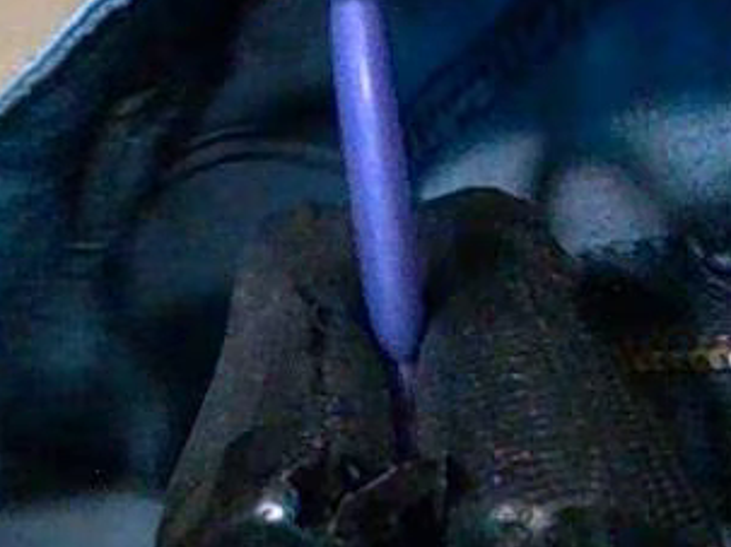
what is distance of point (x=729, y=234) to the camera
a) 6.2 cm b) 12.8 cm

b

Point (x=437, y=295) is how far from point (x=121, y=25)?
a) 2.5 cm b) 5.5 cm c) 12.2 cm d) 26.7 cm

b

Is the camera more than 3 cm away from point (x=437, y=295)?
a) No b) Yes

b

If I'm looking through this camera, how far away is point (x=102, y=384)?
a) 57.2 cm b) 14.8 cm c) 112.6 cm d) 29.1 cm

b

